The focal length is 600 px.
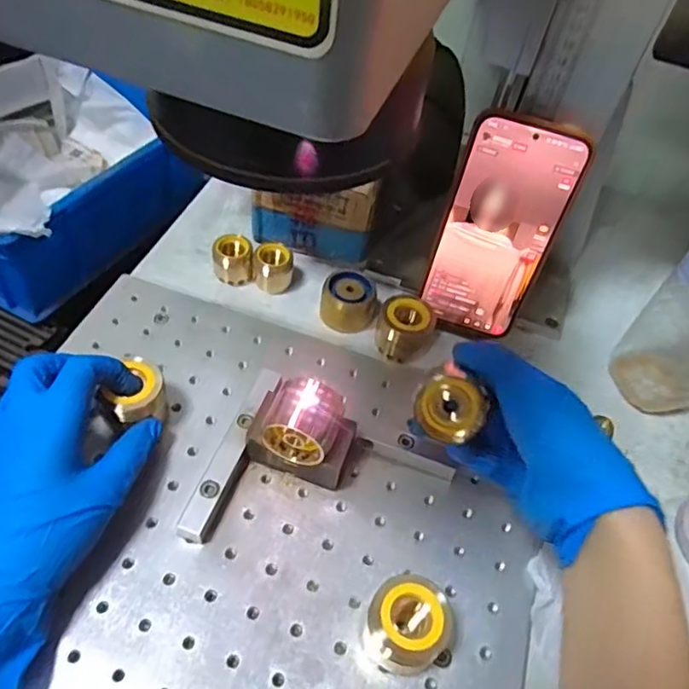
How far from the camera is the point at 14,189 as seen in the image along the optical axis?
0.785m

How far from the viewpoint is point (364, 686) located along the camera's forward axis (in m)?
0.307

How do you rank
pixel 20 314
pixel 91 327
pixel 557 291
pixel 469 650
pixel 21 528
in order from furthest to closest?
pixel 20 314, pixel 557 291, pixel 91 327, pixel 469 650, pixel 21 528

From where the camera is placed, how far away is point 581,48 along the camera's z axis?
0.346 metres

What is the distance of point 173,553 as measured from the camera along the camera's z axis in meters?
0.339

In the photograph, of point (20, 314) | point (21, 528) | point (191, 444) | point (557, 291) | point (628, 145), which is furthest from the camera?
point (628, 145)

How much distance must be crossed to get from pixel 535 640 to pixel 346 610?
0.353ft

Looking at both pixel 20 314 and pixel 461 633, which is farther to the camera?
pixel 20 314

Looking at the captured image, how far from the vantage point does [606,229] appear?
587 millimetres

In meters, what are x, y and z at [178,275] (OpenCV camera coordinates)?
(-0.133, -0.055, 0.483)

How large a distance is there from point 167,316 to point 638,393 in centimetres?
35.9

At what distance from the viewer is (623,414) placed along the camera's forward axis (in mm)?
445

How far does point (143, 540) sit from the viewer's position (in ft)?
1.122

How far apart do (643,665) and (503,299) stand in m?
0.259

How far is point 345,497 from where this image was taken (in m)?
0.371

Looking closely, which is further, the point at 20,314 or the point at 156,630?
the point at 20,314

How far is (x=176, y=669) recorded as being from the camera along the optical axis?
30.4 centimetres

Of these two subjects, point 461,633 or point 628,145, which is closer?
point 461,633

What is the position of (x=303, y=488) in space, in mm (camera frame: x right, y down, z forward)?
(-26, 89, 372)

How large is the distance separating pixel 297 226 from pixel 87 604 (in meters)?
0.309

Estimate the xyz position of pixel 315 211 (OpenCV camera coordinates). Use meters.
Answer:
(-0.023, -0.107, 0.482)

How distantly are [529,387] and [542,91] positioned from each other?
18.8 centimetres

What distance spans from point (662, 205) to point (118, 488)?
1.868 ft
